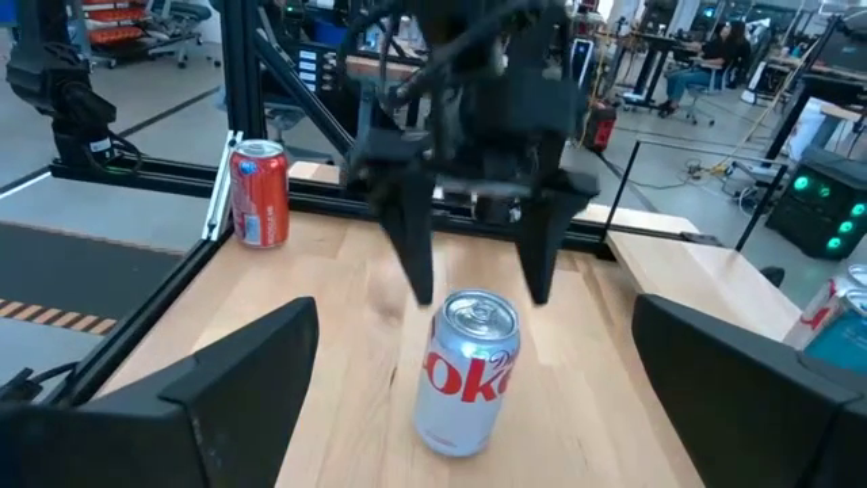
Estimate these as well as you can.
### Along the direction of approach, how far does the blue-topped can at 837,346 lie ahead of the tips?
Estimated 0.147m.

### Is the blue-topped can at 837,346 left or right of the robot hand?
Right.

